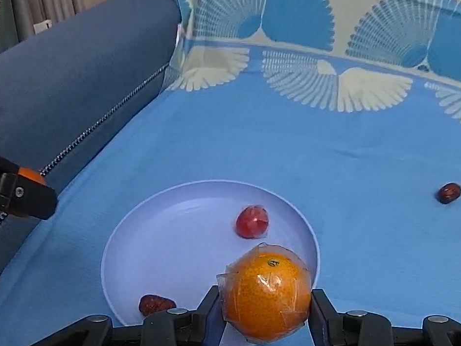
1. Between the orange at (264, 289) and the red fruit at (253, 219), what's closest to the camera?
orange
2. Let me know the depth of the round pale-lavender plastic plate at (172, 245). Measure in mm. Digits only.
349
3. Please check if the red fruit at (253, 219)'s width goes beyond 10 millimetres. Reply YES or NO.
YES
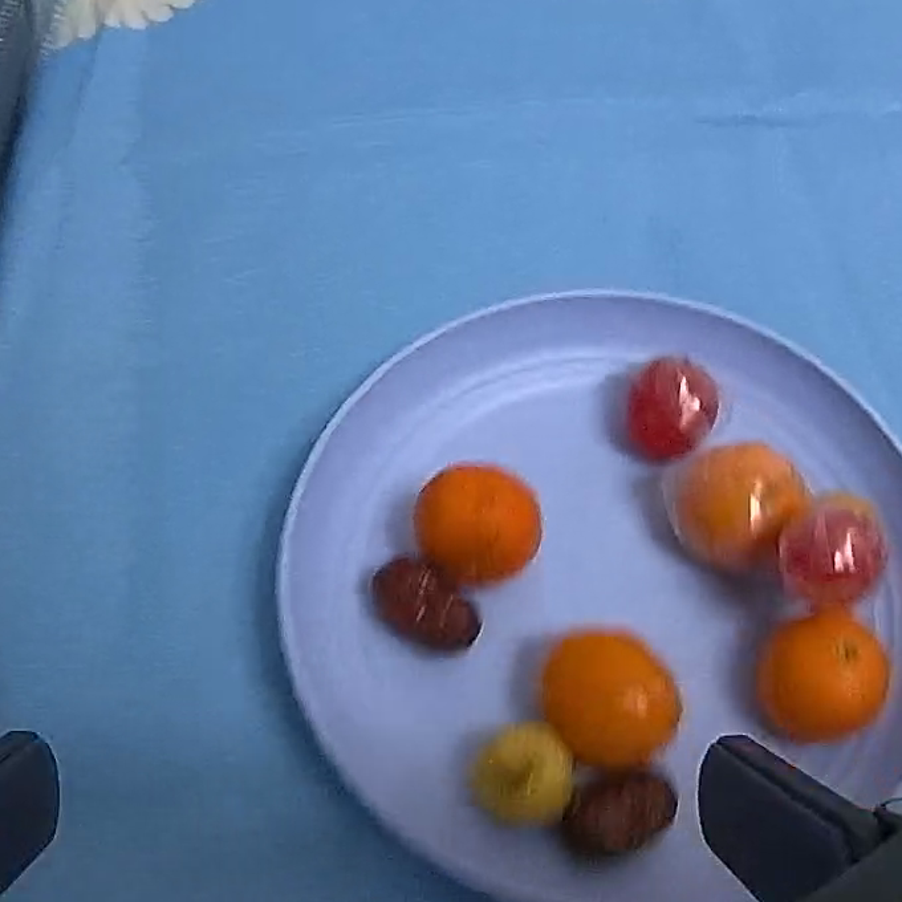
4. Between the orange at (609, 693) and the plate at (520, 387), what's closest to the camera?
orange
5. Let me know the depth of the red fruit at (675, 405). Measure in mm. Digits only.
293
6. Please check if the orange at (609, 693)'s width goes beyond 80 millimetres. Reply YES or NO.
NO
